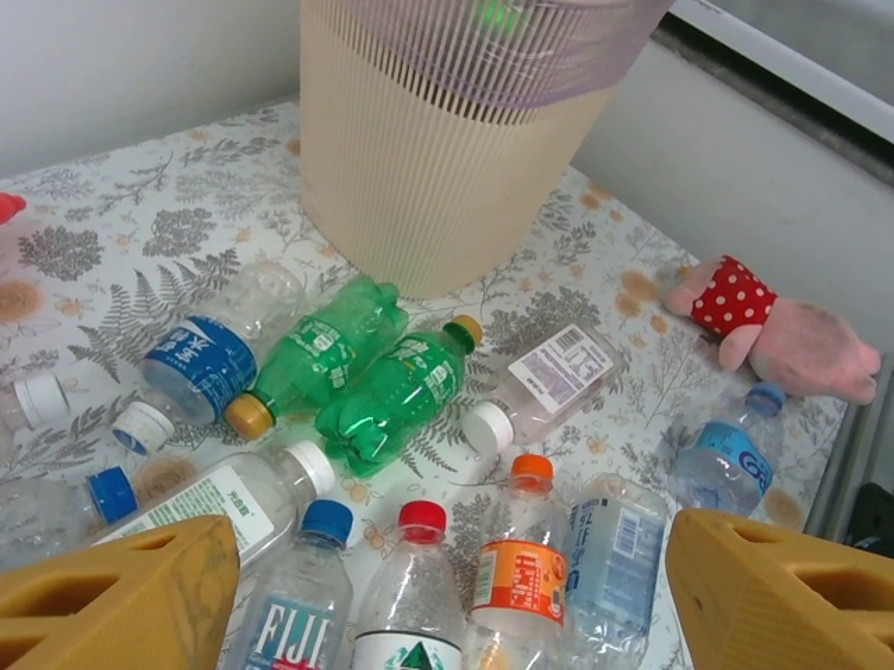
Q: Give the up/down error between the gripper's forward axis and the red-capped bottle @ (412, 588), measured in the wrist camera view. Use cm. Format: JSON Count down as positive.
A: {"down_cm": 20.0}
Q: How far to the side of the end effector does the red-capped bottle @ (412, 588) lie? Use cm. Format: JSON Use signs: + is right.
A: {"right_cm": -2.0}
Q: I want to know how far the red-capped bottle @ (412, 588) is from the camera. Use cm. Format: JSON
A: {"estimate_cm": 32.1}
